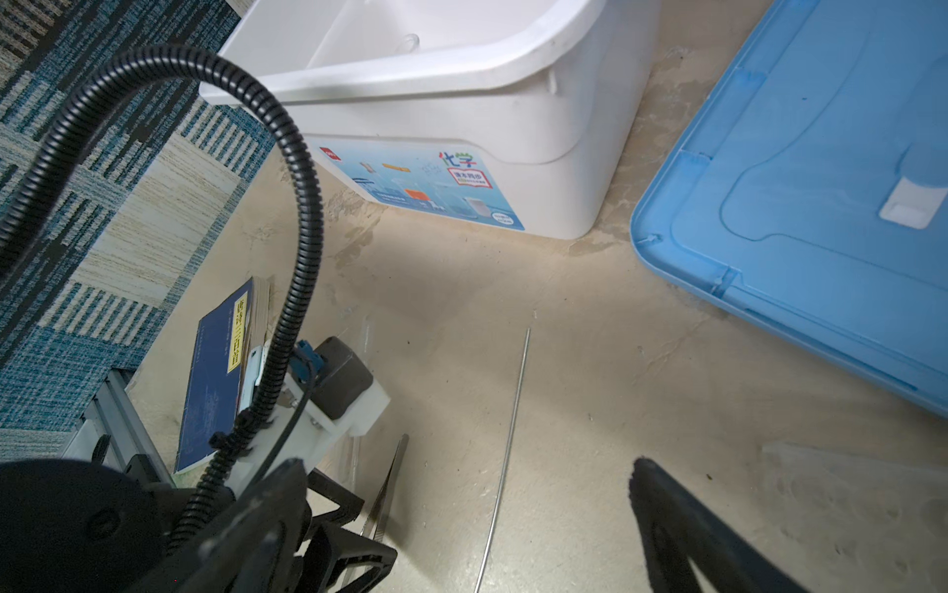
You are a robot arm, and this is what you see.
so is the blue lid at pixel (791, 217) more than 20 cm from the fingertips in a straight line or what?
yes
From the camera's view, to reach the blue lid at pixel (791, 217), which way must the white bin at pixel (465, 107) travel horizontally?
right
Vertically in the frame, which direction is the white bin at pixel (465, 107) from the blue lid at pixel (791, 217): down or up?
up
